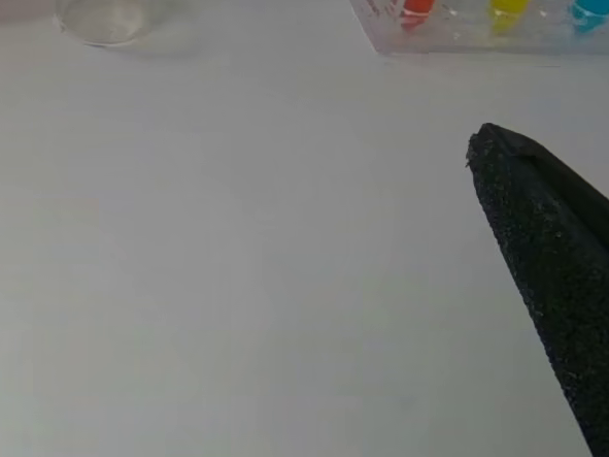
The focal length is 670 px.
From the lens, the rack at [528, 27] is about 0.56 m away.
Seen from the camera, point [177, 141] lies at a depth of 0.41 m.
In camera coordinates, point [337, 171] has a depth of 0.43 m.
The distance between the lens and point [109, 120] is 0.41 m.
